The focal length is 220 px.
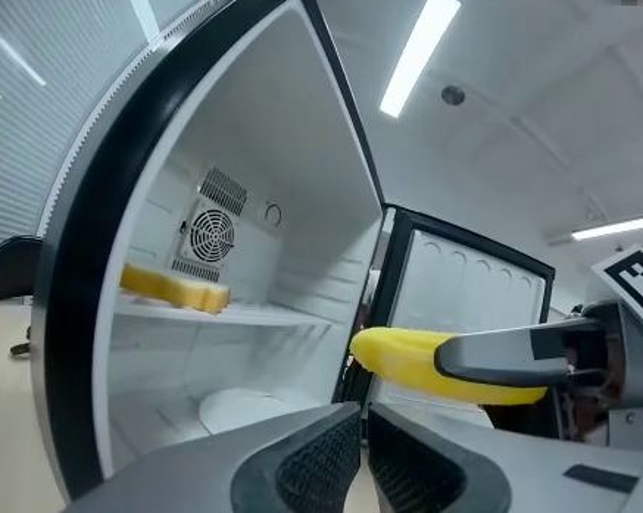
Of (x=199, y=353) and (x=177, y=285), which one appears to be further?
(x=199, y=353)

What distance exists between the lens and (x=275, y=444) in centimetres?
6.0

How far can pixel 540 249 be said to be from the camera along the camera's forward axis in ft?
8.154

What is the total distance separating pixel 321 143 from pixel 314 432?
302 millimetres

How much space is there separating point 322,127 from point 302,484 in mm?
305

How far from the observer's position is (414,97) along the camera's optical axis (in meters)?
1.929

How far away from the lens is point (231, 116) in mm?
267

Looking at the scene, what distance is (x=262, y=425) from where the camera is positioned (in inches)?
2.91

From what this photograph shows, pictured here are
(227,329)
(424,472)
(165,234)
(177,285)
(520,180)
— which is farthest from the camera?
(520,180)

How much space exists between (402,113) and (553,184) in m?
2.126

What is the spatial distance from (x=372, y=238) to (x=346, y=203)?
0.086 meters

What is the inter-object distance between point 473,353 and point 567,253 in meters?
4.576

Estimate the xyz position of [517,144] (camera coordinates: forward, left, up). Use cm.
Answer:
(178.8, -205.6, 133.9)

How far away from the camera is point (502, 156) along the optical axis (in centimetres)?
203.9

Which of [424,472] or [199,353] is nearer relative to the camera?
[424,472]

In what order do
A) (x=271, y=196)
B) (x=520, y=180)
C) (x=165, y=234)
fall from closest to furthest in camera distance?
(x=165, y=234), (x=271, y=196), (x=520, y=180)

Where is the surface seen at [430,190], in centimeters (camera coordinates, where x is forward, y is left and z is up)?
(266.7, -138.6, 90.8)

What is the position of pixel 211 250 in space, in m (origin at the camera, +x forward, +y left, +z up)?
(0.344, 0.174, 0.012)

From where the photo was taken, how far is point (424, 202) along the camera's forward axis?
2667mm

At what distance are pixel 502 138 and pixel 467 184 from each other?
824mm

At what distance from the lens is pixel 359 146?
0.897 ft

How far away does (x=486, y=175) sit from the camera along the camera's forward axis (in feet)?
7.960

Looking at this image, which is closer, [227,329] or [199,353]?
[199,353]
